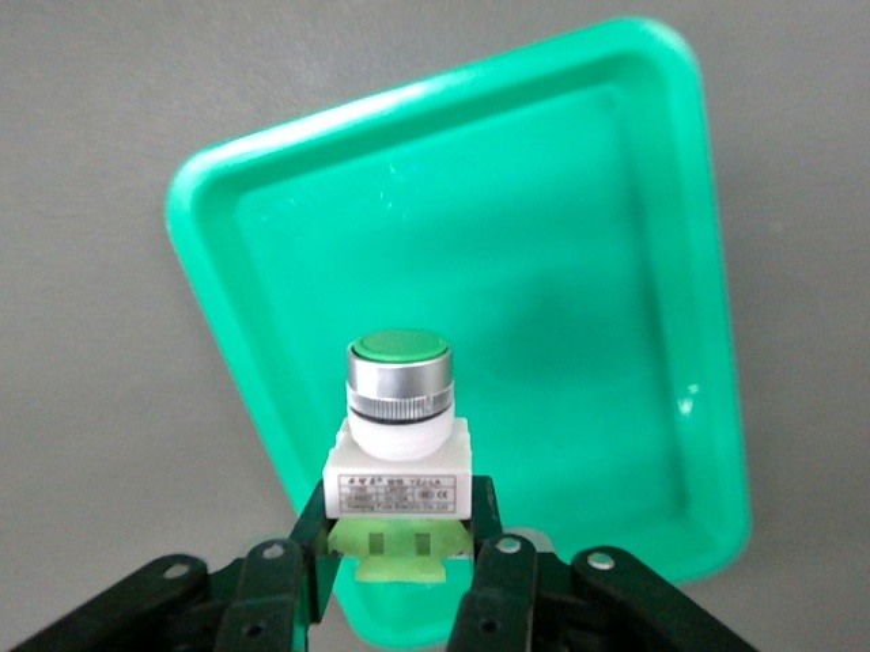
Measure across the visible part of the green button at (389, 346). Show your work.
Real size ≈ 2.5 cm
Opposite edges: (352, 346), (447, 346)
Apparent size = 447 - 352 = 95 px
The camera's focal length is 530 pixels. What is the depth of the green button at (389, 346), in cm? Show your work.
Depth = focal length * real size / apparent size = 530 * 2.5 / 95 = 13.9 cm
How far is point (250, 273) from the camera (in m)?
0.290
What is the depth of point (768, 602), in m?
0.387
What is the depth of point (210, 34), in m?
0.257
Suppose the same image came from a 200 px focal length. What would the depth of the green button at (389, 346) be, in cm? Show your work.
Depth = focal length * real size / apparent size = 200 * 2.5 / 95 = 5.3 cm
